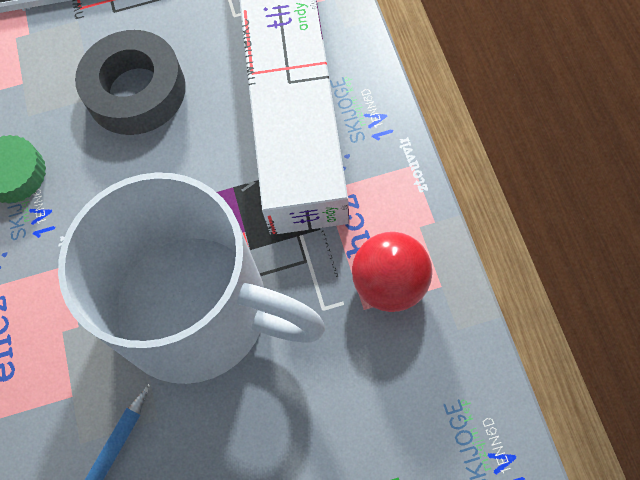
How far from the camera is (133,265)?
393mm

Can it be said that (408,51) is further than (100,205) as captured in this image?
Yes

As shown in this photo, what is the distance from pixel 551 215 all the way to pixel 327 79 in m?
0.86

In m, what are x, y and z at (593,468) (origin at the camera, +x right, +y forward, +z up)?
(0.439, 1.193, -0.367)

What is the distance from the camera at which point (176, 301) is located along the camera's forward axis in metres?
0.39

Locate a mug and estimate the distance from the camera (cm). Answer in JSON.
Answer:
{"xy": [171, 279], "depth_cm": 39.2}

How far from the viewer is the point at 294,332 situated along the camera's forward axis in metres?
0.35

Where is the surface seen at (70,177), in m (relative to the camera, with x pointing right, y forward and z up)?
(-0.142, 0.423, 0.036)

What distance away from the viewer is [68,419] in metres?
0.37

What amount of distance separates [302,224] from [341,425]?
105mm

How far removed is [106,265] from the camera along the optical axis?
0.37m

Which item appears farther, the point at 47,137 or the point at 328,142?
the point at 47,137

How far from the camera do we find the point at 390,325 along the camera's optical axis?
1.245 ft

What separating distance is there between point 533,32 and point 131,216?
32.79 inches

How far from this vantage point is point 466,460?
35.3 centimetres

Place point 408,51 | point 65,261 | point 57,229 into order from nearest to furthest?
point 65,261, point 57,229, point 408,51

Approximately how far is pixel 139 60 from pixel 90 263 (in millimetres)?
149

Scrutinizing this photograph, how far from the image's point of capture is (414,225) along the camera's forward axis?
15.71 inches
